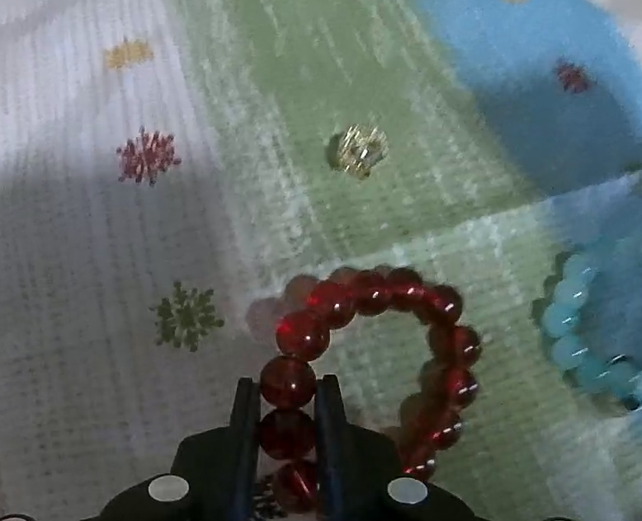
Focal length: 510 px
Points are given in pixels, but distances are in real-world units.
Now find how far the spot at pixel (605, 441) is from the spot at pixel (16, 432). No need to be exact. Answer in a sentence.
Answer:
The straight-line distance between the spot at pixel (16, 432) and the spot at pixel (605, 441) is 18 centimeters.
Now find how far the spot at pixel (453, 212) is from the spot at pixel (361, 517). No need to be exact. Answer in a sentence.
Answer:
The straight-line distance between the spot at pixel (361, 517) and the spot at pixel (453, 212) is 12 centimeters.
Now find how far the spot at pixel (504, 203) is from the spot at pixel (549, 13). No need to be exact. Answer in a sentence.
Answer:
The straight-line distance between the spot at pixel (549, 13) and the spot at pixel (504, 203) is 14 centimeters.
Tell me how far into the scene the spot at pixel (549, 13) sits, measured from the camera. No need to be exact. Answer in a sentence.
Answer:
The depth at the spot at pixel (549, 13) is 23 centimeters.
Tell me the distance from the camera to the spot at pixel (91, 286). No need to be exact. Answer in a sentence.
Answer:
From the lens, the spot at pixel (91, 286) is about 14 centimeters away.
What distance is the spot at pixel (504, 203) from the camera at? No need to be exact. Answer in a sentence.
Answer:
Measured from the camera, the spot at pixel (504, 203) is 17 centimeters away.
